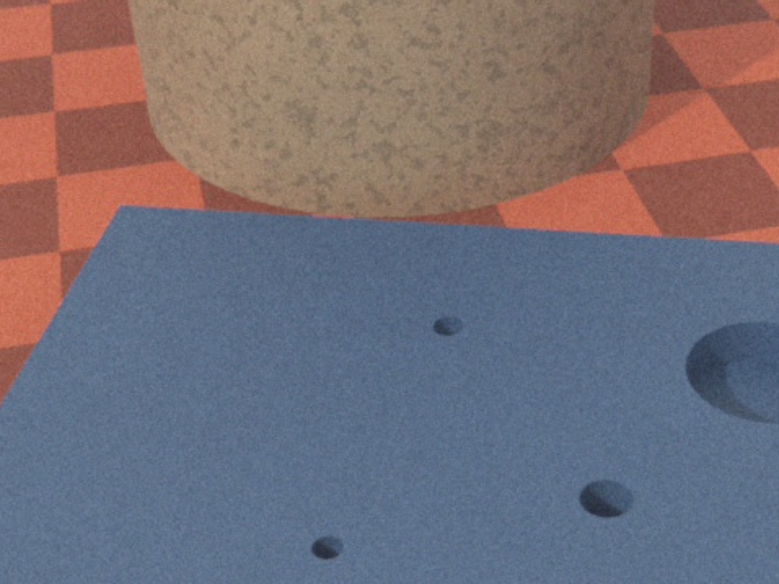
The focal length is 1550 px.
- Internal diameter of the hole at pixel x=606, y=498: 0.9 cm
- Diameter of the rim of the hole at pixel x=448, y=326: 0.6 cm
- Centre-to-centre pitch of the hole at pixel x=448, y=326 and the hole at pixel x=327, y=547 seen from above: 5.9 cm
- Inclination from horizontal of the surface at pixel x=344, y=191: 89°
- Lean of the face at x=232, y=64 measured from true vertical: 1°
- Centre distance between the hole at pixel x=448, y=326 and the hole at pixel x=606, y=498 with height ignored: 5.3 cm
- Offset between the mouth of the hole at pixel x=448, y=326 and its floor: 0.3 cm
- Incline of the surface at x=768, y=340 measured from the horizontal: 90°
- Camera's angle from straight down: 54°
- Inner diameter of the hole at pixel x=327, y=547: 0.5 cm
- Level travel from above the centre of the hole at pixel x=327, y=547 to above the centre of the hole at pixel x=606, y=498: 4.5 cm
